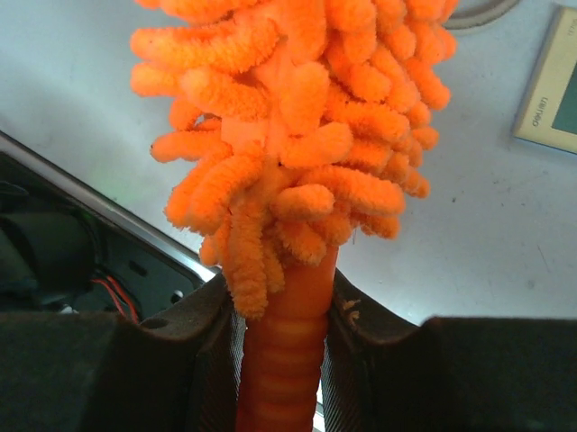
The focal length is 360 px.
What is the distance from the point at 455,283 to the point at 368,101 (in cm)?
18.6

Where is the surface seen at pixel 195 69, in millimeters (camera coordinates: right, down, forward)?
(-21, -35, 82)

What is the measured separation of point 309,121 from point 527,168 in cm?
20.4

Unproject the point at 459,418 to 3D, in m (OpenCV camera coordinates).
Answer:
(0.018, 0.021, 0.038)

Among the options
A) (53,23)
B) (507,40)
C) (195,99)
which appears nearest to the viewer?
(195,99)

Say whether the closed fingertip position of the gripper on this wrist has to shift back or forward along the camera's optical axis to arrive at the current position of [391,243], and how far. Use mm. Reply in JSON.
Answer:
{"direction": "forward", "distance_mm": 92}

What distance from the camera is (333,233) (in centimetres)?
9.8

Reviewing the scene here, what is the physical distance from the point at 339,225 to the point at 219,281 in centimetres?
4.2

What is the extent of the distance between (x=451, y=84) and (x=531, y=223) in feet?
0.34

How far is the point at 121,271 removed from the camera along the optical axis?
260 millimetres

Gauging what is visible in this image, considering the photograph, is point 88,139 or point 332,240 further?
point 88,139

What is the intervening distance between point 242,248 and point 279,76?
0.04 metres

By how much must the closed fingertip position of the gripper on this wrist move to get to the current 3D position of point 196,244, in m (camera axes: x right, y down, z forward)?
(-0.065, 0.000, 0.110)

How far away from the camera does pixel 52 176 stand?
26.8 cm

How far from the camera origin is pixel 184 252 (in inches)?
10.19

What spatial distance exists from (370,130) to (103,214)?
0.761 ft

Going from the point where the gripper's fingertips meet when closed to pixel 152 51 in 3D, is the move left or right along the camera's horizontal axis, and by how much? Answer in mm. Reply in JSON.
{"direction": "left", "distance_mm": 31}

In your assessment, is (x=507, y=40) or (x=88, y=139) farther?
(x=88, y=139)

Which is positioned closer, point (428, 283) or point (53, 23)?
point (428, 283)

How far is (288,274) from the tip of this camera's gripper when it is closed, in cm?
4.6

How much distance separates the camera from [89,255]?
0.806 ft

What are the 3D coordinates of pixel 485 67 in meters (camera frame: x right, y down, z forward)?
(0.126, -0.098, 0.226)

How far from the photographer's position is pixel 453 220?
0.24 m

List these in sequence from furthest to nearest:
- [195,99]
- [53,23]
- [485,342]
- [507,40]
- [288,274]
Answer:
[53,23] > [507,40] > [288,274] > [195,99] > [485,342]

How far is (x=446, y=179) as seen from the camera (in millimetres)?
234

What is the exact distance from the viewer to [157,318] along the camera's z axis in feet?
0.27

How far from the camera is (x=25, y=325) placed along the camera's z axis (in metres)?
0.03
